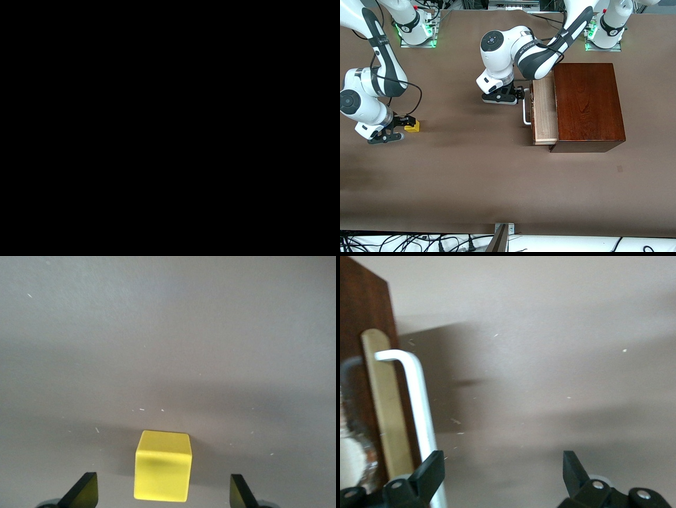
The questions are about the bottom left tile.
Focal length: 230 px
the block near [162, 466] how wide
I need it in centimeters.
5.0 centimeters.
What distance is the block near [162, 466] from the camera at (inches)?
7.9 inches.
